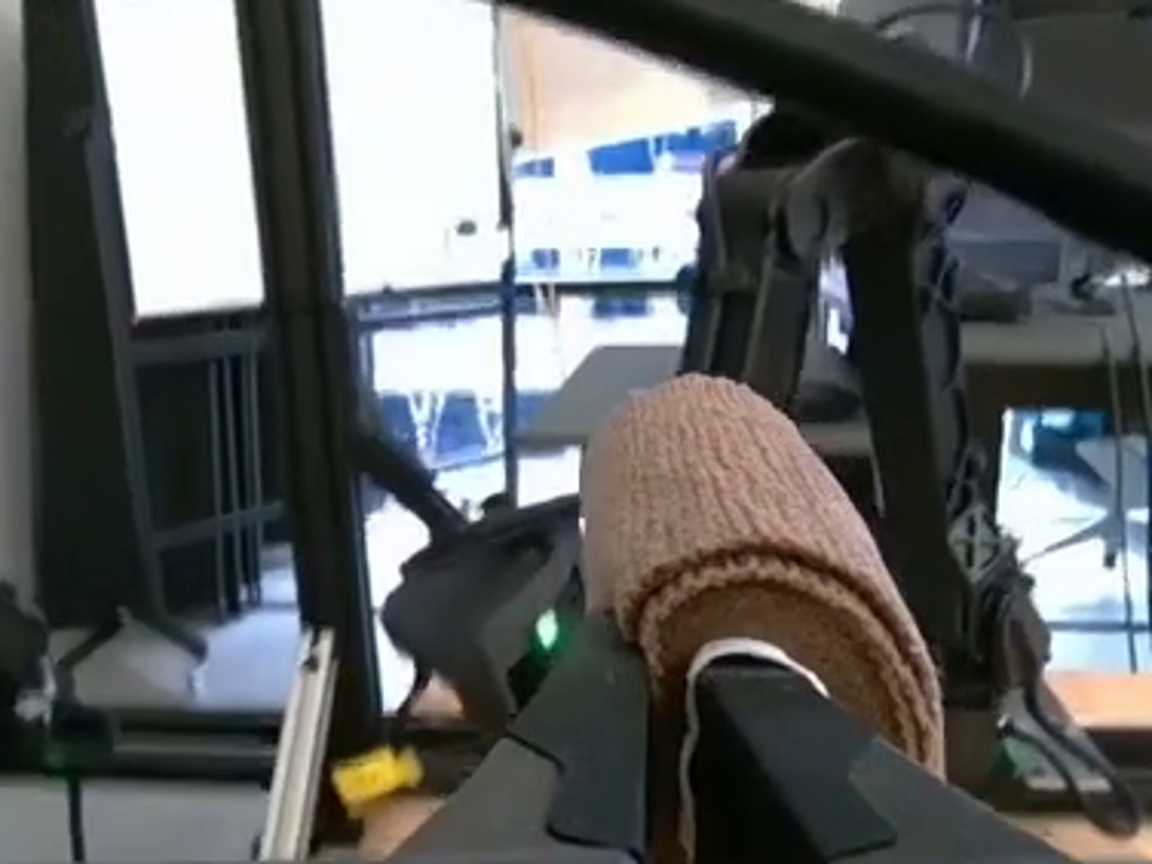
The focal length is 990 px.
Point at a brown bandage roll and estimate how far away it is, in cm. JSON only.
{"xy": [727, 543], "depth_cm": 10.0}
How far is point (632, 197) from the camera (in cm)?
300.0
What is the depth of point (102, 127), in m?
2.273
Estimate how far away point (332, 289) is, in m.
0.531
